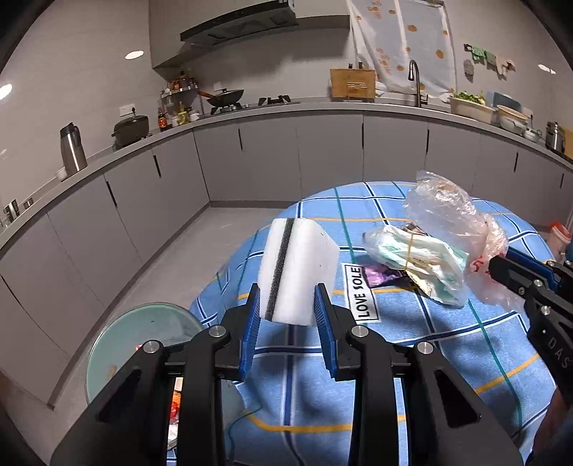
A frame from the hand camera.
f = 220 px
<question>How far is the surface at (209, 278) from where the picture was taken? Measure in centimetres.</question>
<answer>118.2 centimetres.</answer>
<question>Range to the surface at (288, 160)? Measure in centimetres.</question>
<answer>145.5 centimetres.</answer>
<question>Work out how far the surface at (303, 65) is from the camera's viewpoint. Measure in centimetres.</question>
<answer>146.0 centimetres.</answer>
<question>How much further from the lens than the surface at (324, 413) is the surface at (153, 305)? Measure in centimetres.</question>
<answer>14.1 centimetres.</answer>
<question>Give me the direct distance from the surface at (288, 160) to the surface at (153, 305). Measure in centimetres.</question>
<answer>134.6 centimetres.</answer>
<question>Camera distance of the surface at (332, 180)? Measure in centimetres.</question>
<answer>145.1 centimetres.</answer>
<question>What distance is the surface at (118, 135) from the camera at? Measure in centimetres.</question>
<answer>111.4 centimetres.</answer>
